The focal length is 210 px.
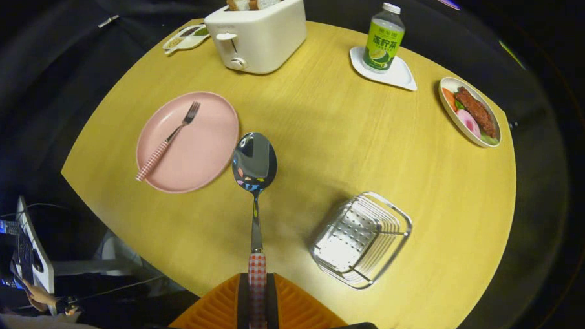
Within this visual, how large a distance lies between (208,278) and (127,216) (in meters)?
0.21

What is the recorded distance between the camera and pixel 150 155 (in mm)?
331

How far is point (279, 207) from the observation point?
0.30 m

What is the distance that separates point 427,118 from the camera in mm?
344

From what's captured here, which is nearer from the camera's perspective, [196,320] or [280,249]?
[196,320]

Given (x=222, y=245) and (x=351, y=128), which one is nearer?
(x=222, y=245)

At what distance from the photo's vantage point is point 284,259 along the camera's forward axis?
0.27 meters

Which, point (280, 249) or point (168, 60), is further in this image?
point (168, 60)

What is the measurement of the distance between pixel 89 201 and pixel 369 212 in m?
0.57

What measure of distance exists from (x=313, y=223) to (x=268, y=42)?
13.51 inches

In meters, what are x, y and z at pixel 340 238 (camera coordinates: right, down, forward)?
(0.071, 0.116, 0.276)

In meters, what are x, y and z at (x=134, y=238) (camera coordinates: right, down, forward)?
(-0.286, 0.147, 0.284)

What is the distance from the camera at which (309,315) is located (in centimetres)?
7.6

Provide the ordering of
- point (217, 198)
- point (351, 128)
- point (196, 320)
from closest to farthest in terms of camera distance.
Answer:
point (196, 320)
point (217, 198)
point (351, 128)

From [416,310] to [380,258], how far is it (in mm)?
146

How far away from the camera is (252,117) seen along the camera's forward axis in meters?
0.36

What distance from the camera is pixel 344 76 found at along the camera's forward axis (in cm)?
38.8

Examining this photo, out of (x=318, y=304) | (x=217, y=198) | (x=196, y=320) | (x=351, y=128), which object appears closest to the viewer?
(x=196, y=320)

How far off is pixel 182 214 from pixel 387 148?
356 mm

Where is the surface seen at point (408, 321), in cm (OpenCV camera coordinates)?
(21.4, 27.8, 21.4)

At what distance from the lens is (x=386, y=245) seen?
0.27 metres

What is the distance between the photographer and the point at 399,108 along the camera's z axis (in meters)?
0.35

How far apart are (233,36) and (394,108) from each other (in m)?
0.31
